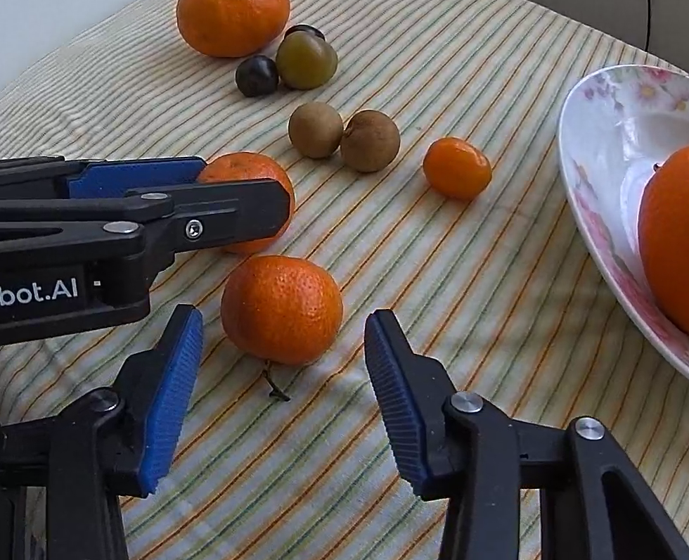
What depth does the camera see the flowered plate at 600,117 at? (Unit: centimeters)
16.7 cm
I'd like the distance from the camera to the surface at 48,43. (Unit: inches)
11.1 in
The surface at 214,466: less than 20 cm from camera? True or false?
True
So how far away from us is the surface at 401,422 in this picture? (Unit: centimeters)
8.7 cm
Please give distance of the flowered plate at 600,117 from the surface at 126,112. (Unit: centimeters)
25.9 cm
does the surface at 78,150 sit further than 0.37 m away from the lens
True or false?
False
